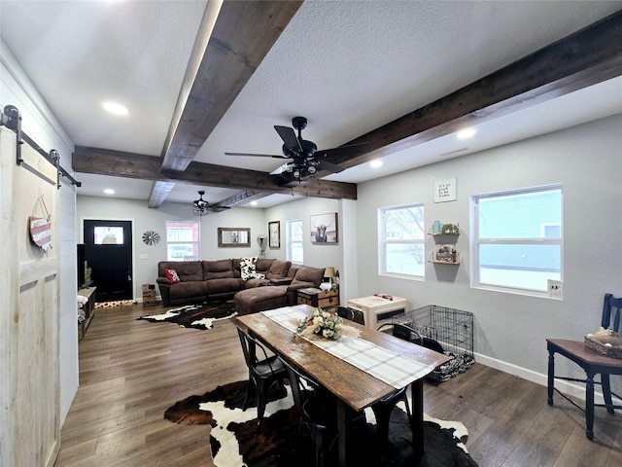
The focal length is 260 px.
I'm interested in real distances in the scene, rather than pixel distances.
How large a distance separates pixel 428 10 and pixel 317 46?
553 millimetres

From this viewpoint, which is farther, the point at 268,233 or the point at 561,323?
the point at 268,233

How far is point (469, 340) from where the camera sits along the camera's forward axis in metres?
3.30

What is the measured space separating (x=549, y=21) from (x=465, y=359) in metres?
3.22

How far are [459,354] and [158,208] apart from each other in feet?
24.1

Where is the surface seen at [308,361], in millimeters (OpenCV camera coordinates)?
(-16, 855, 1769)

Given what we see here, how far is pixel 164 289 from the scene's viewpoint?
618 centimetres

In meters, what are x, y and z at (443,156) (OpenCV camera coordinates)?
(1.68, -0.98, 3.35)

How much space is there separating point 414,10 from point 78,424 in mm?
3722

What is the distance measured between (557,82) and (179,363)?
14.2 ft

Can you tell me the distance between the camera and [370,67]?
1.62 meters

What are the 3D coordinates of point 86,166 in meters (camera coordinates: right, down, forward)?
(-2.44, -0.72, 2.87)

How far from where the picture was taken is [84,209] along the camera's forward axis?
20.4 feet

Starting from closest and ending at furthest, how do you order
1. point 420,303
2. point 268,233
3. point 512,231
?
point 512,231 → point 420,303 → point 268,233

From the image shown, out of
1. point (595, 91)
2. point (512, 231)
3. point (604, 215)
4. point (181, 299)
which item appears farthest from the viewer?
point (181, 299)

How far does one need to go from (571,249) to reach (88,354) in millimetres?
5800

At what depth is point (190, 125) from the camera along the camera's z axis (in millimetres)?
1894

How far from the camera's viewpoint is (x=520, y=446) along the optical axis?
1.95 metres

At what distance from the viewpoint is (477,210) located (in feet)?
10.9

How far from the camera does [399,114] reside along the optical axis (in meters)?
2.23

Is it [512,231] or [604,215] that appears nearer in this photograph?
[604,215]

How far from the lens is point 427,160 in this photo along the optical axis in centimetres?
350

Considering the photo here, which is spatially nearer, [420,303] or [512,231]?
[512,231]
